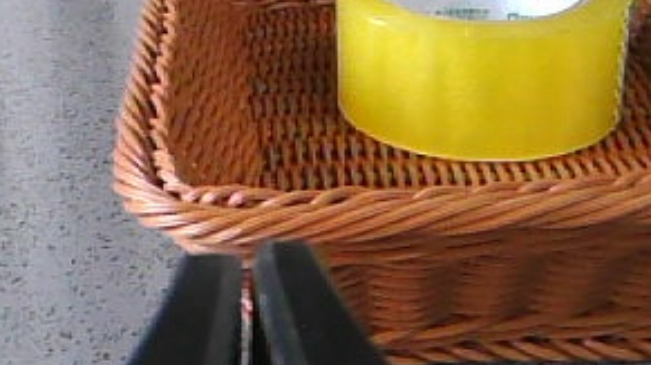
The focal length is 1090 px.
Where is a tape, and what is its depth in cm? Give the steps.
Position in the image: (477, 52)
Opposite edges: (338, 53), (625, 53)
Size in pixels = 625 - 338 = 287 px
Actual size ~ 10.7 cm
Distance = focal length * actual size / size in pixels = 1090 * 10.7 / 287 = 40.6 cm
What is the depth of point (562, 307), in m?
0.300
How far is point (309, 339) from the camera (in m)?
0.091
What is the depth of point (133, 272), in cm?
36.6
